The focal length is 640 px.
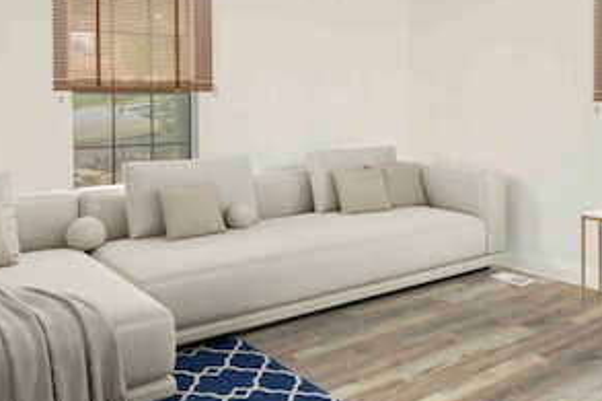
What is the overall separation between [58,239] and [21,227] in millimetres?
218

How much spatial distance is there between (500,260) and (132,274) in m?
2.83

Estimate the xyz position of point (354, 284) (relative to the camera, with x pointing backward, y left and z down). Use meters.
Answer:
(-4.21, -0.36, 0.53)

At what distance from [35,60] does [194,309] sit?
198cm

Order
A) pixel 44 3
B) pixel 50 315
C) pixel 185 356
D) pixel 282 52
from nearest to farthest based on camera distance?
pixel 50 315
pixel 185 356
pixel 44 3
pixel 282 52

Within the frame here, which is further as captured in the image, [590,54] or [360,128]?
[360,128]

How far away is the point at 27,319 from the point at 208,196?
164cm

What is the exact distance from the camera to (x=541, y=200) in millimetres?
4761

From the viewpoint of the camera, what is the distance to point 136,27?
182 inches

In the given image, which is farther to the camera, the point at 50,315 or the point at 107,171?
the point at 107,171

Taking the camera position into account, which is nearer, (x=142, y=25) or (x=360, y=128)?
(x=142, y=25)

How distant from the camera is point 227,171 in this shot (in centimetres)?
453

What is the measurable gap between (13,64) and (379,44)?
2.96m

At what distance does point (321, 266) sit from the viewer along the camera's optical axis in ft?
13.3

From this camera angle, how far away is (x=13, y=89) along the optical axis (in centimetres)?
428

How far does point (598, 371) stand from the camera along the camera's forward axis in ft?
10.3

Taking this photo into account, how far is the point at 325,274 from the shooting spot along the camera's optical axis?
160 inches

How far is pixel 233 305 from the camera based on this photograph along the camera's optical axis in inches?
148

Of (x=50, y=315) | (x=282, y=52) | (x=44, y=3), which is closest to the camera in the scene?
(x=50, y=315)

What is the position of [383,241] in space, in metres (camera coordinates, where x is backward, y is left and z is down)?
(-4.30, -0.56, 0.26)

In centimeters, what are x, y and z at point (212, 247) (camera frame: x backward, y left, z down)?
(-394, 49, 26)

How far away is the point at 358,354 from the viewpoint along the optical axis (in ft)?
11.6

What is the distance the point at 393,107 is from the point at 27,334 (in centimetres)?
396
